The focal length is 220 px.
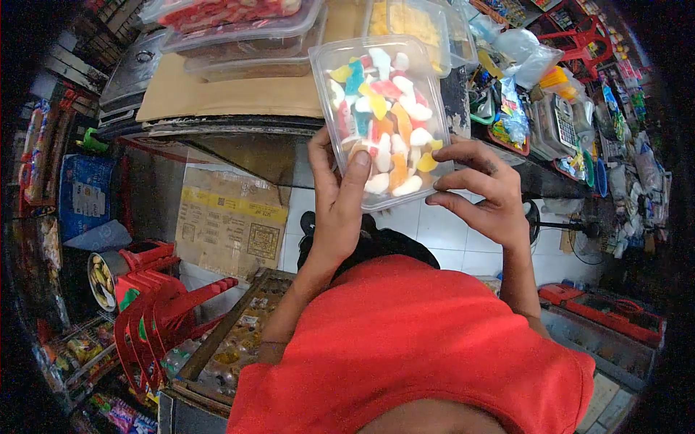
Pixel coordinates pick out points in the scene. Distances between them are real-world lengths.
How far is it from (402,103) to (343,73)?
65 mm

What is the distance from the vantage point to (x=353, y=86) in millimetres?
184

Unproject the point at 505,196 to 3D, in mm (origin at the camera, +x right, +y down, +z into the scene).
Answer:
(135, -20, 154)

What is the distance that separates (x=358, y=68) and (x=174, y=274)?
65.76 inches

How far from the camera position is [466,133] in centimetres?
26.2

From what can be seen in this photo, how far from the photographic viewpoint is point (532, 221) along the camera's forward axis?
139.2 cm

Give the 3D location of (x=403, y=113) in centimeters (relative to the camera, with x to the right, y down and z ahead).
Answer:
(5.6, -10.6, 19.7)

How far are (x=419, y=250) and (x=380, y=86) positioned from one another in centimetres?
40.5

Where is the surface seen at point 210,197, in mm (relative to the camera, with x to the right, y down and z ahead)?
(-859, -142, 1205)

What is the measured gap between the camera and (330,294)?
0.222m

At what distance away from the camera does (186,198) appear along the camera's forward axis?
45.99 inches

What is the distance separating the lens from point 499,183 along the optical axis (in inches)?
6.17

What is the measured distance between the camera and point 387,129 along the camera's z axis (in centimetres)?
20.4

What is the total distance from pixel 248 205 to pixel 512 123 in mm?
1350

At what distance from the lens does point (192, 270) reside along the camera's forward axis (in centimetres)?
121.5

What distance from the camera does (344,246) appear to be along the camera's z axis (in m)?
0.206
